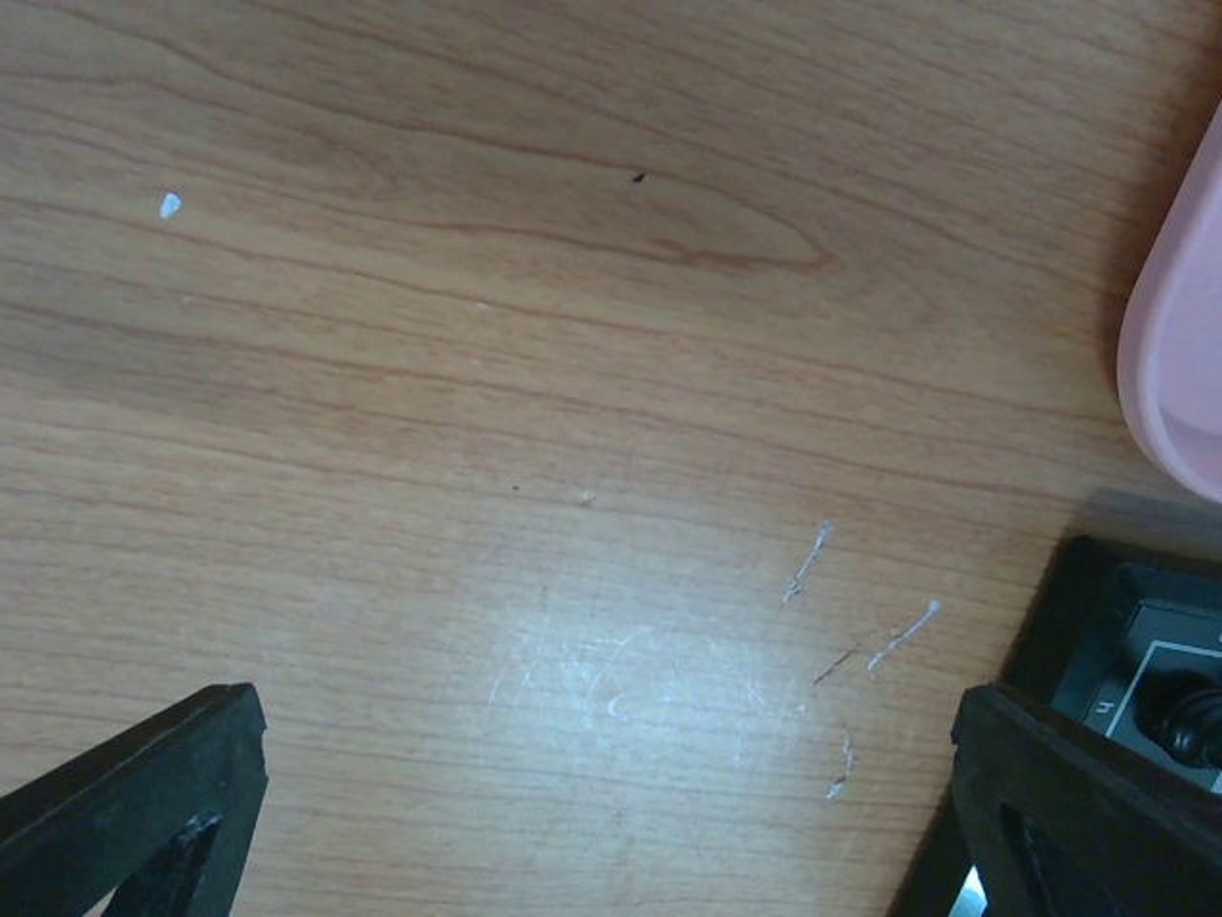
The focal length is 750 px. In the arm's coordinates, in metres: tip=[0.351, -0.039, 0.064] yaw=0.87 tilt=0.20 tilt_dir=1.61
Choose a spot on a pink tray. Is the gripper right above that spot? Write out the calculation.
Pink tray: at (1169, 367)
Where the gripper would land: (570, 563)
Error right in the picture ≈ 0.118 m
Error up in the picture ≈ 0.035 m
Picture right, in the arm's axes = (cos(yaw), sin(yaw)) = (cos(0.87), sin(0.87)) = (0.645, 0.764)
Picture up, in the arm's axes = (-sin(yaw), cos(yaw)) = (-0.764, 0.645)
Move = error right × picture right + error up × picture up = 0.118 × (0.645, 0.764) + 0.035 × (-0.764, 0.645) = (0.049, 0.113) m
New position = tip + move = (0.351, -0.039) + (0.049, 0.113) = (0.400, 0.074) m
Length of the move = √(0.049² + 0.113²) = 0.123 m
Lined up (within 0.02 m)? 0.123 ≥ 0.02, so no
